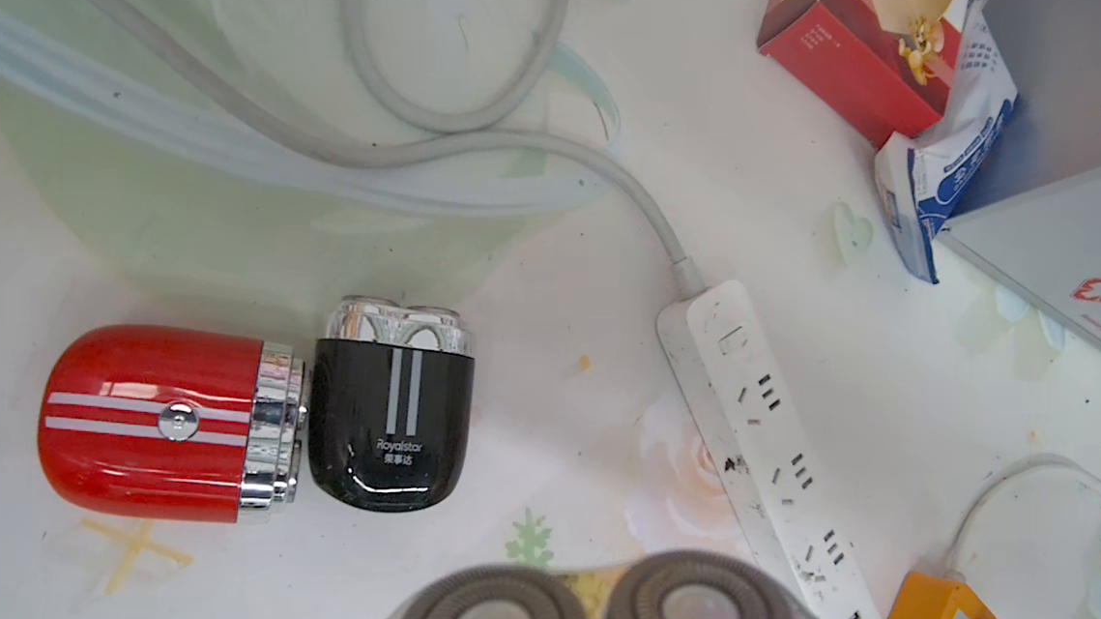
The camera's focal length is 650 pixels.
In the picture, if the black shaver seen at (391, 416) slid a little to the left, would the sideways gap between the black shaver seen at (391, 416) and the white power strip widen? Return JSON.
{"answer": "yes"}
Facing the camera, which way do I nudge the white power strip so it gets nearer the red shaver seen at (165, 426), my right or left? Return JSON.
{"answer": "right"}
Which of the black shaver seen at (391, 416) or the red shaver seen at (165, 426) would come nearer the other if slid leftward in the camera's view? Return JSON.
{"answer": "the black shaver"}
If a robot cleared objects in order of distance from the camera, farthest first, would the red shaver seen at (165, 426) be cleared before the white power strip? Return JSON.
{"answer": "no"}
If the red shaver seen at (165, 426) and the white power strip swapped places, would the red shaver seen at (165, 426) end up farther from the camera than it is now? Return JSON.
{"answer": "yes"}
